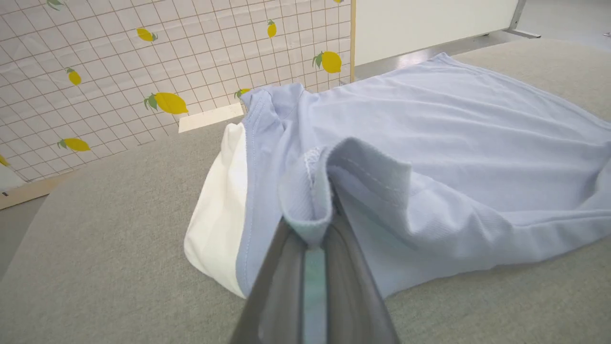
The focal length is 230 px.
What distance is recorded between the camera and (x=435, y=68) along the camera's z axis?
1.349 feet

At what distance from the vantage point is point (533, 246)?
164mm

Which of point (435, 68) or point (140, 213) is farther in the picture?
point (435, 68)

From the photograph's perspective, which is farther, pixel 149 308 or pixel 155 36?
pixel 155 36

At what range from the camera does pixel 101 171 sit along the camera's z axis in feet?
1.079

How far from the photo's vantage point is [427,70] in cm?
40.6

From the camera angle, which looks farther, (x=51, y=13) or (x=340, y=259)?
(x=51, y=13)

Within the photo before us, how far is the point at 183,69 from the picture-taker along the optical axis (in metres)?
0.727

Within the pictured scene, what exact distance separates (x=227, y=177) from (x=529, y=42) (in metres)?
0.689

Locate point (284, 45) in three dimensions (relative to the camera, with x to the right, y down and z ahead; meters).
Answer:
(-0.068, -0.400, 0.787)

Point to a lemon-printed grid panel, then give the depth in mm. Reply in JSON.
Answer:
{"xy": [95, 72], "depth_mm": 649}

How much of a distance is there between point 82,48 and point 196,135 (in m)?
0.571

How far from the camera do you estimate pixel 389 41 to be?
1.098m

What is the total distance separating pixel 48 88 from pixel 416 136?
95.3 cm

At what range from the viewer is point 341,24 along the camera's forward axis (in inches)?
31.87

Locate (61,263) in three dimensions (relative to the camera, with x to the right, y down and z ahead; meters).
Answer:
(-0.249, 0.103, 0.223)

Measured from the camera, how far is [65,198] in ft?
0.999

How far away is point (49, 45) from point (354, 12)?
901 mm
